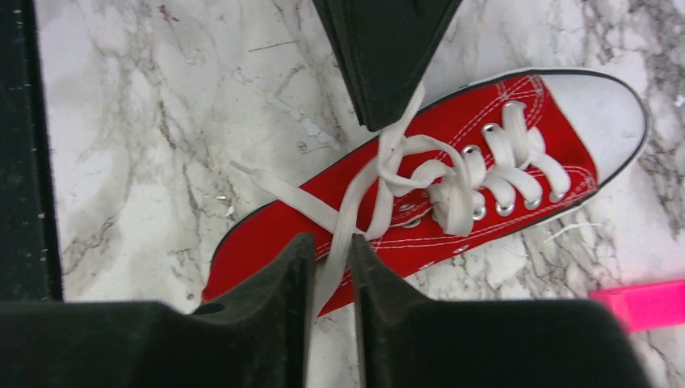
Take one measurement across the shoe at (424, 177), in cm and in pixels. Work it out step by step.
True size: about 23.3 cm
Endpoints: (211, 265), (633, 91)
Apparent size = sqrt((633 - 211)^2 + (265 - 91)^2) = 456 px
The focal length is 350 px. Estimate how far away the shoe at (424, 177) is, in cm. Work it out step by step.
Distance = focal length * true size / apparent size = 350 * 23.3 / 456 = 17.9 cm
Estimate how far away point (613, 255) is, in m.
0.221
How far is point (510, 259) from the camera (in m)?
0.217
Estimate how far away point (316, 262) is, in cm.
15.9
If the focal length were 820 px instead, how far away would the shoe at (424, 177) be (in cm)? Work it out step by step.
Distance = focal length * true size / apparent size = 820 * 23.3 / 456 = 41.9 cm
